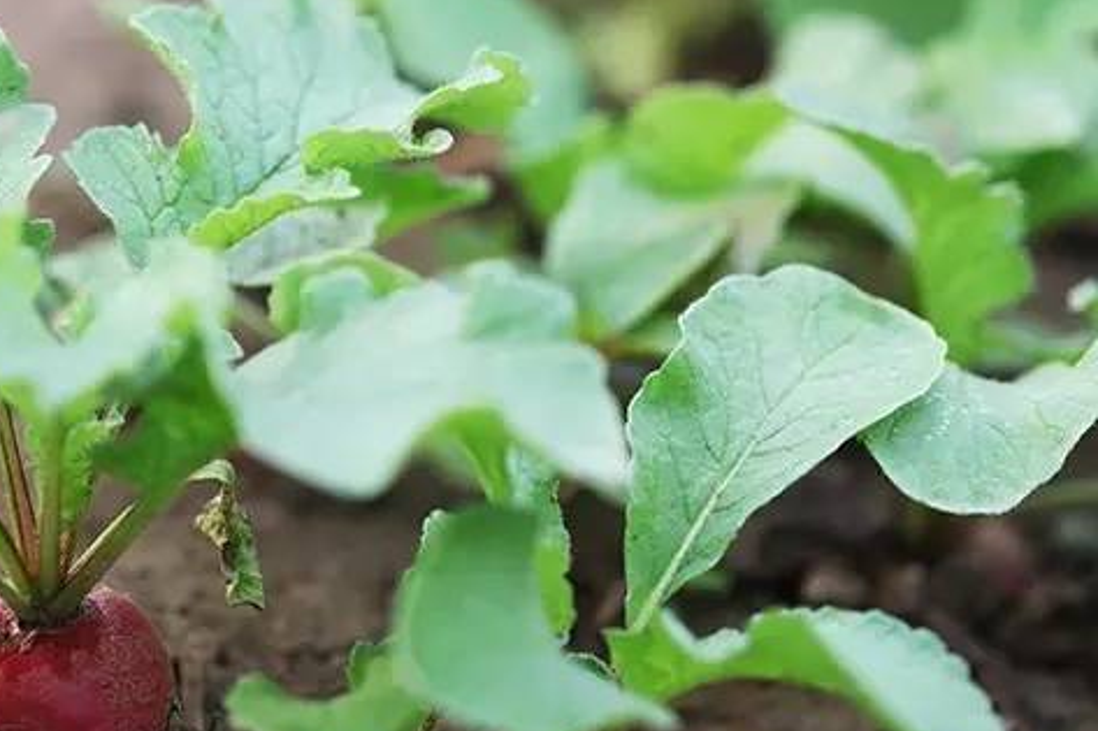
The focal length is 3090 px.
How far is the red radish seen at x=66, y=701 to the young seedling seen at x=674, y=532? Roughly is fine. Reply in plain English.
As the crow flies, the red radish seen at x=66, y=701 to the young seedling seen at x=674, y=532 is 0.08 meters.

